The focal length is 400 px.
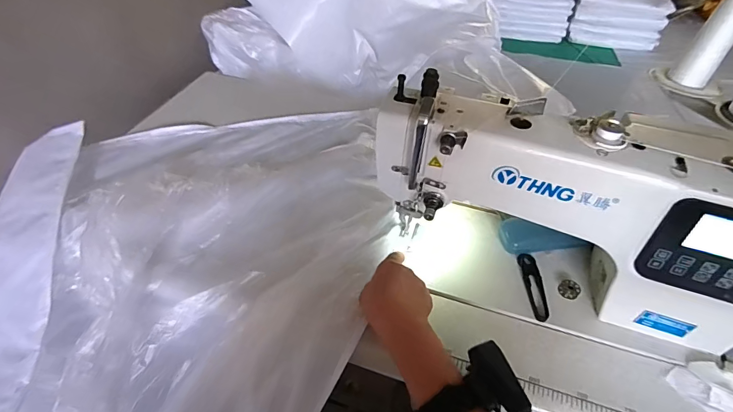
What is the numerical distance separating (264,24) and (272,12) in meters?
0.171

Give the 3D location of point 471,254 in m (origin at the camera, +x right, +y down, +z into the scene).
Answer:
(0.156, 0.072, 0.595)

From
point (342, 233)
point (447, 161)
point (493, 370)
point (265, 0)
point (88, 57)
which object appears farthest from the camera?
point (88, 57)

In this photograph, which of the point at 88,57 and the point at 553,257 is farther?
the point at 88,57

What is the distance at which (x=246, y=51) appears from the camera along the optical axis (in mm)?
1269

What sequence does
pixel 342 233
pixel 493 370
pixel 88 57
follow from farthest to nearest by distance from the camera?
pixel 88 57 → pixel 342 233 → pixel 493 370

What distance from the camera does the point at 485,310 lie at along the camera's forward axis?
52.5 cm

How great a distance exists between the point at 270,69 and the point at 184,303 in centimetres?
97.3

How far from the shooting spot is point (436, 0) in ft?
4.126

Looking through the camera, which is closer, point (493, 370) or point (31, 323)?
point (493, 370)

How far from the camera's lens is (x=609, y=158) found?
392 millimetres

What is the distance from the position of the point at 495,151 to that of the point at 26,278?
2.106 feet

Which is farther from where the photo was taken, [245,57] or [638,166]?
[245,57]

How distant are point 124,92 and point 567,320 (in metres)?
1.768

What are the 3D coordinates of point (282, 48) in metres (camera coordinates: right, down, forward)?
(-0.276, -0.517, 1.311)

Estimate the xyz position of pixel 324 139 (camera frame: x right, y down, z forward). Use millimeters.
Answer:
(-82, -129, 777)

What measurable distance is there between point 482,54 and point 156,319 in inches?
41.36

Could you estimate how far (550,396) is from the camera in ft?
1.494

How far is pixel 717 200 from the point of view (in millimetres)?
358

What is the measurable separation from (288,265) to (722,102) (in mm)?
789

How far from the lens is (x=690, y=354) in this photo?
481 millimetres

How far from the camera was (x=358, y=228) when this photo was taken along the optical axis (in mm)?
590

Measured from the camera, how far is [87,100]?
1.481m
